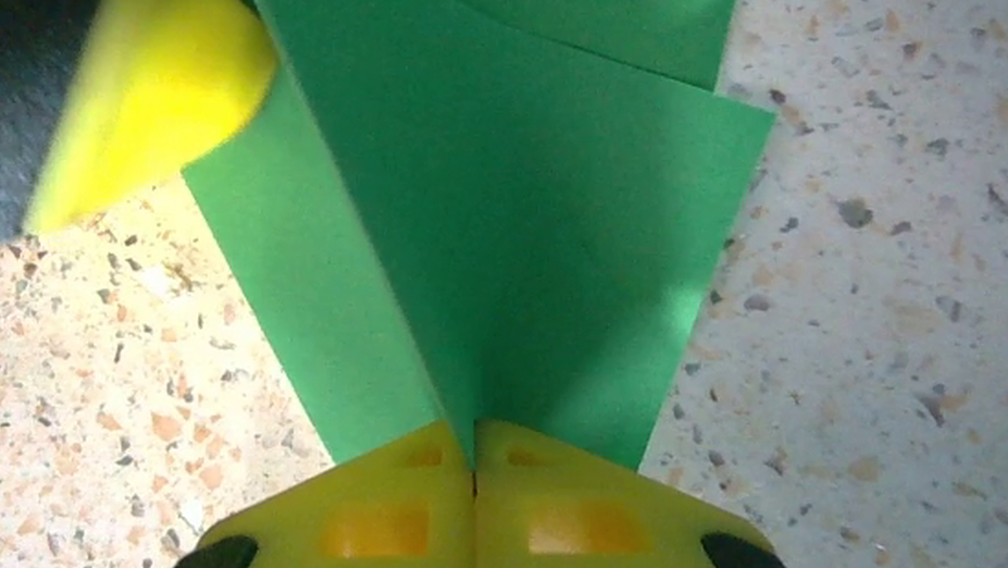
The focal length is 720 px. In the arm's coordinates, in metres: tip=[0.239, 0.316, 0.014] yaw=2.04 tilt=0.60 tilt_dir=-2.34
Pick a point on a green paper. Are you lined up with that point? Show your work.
Green paper: at (469, 215)
Where the gripper would land, going straight down: (483, 449)
Offset right in the picture ≈ -0.001 m
Offset up in the picture ≈ 0.032 m
Picture right, in the arm's axes = (cos(yaw), sin(yaw)) = (cos(2.04), sin(2.04)) = (-0.452, 0.892)
Picture up, in the arm's axes = (-sin(yaw), cos(yaw)) = (-0.892, -0.452)
Move = offset right × picture right + offset up × picture up = -0.001 × (-0.452, 0.892) + 0.032 × (-0.892, -0.452) = (-0.028, -0.015) m
Goal = tip + move = (0.239, 0.316) + (-0.028, -0.015) = (0.211, 0.301) m
Distance to move = √((-0.028)² + (-0.015)²) = 0.032 m
Lined up (within 0.02 m)? 0.032 ≥ 0.02, so no
